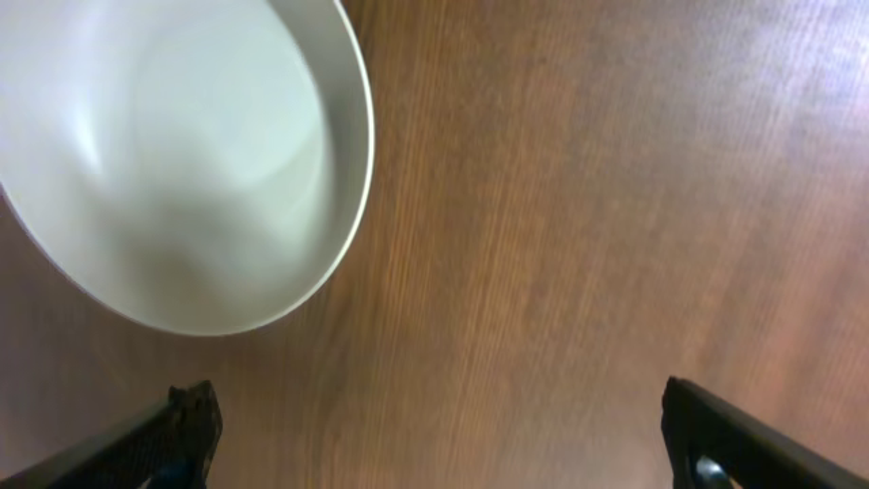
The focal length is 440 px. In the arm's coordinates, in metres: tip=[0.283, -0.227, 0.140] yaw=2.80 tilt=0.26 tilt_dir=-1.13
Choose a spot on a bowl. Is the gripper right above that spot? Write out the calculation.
Bowl: at (188, 113)
Spot straight below the gripper: (481, 243)
Offset right in the image ≈ -0.165 m
Offset up in the image ≈ 0.068 m
Image right, in the arm's axes = (cos(yaw), sin(yaw)) = (cos(2.80), sin(2.80)) = (-0.942, 0.335)
Image up, in the arm's axes = (-sin(yaw), cos(yaw)) = (-0.335, -0.942)
Move = offset right * image right + offset up * image up = -0.165 * (-0.942, 0.335) + 0.068 * (-0.335, -0.942) = (0.133, -0.119) m
Target = tip + move = (0.283, -0.227) + (0.133, -0.119) = (0.416, -0.346) m
Length of the move = sqrt(0.133^2 + (-0.119)^2) = 0.178 m
Lined up (within 0.02 m)? 0.178 >= 0.02, so no
